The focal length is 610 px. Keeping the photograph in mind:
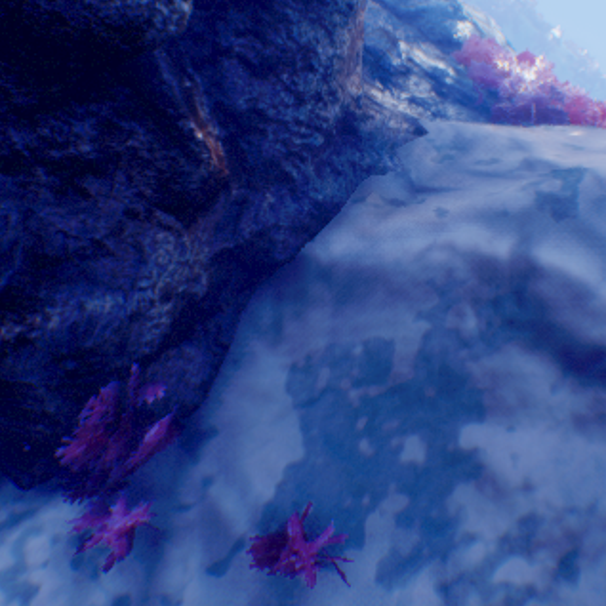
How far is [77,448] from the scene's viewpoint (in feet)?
12.0

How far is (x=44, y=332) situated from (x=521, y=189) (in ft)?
10.3

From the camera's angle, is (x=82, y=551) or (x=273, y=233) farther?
(x=273, y=233)

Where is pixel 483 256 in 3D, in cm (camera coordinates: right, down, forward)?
(125, -34, 410)

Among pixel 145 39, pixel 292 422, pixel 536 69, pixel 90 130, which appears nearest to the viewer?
pixel 145 39

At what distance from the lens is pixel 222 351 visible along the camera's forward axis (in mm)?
4177

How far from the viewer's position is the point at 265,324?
168 inches

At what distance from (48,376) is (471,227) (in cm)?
275

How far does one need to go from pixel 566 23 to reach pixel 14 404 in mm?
65733

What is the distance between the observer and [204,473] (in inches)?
158

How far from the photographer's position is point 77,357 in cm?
350

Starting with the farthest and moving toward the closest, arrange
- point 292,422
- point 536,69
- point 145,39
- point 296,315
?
point 536,69
point 296,315
point 292,422
point 145,39

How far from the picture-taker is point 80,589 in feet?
12.3

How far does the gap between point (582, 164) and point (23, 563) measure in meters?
4.29

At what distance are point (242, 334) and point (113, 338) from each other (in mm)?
935

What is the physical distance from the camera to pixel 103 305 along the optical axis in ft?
11.3

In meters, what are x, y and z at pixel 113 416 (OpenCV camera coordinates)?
(-1.02, 0.58, 3.72)

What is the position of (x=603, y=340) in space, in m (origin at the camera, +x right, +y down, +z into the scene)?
(1.90, 0.22, 3.78)

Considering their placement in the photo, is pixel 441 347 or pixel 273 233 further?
pixel 273 233

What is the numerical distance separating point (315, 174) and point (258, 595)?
2598 millimetres

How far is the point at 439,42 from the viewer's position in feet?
20.0

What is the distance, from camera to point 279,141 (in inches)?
159
